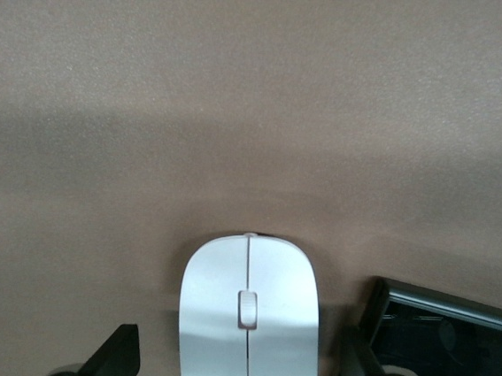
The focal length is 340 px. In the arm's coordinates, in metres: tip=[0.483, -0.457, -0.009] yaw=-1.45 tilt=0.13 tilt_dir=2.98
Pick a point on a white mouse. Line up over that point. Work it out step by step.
White mouse: pixel (248, 333)
Going straight down, the gripper lands at: (239, 345)
Error right in the image ≈ 0.006 m
Error up in the image ≈ 0.022 m
Image right, in the arm's axes = (cos(yaw), sin(yaw)) = (cos(-1.45), sin(-1.45)) = (0.121, -0.993)
Image up, in the arm's axes = (-sin(yaw), cos(yaw)) = (0.993, 0.121)
Move = error right * image right + error up * image up = 0.006 * (0.121, -0.993) + 0.022 * (0.993, 0.121) = (0.023, -0.003) m
Target = tip + move = (0.483, -0.457) + (0.023, -0.003) = (0.506, -0.460) m
Distance to move = sqrt(0.023^2 + (-0.003)^2) = 0.023 m
Lined up already (within 0.02 m)? 0.023 >= 0.02, so no
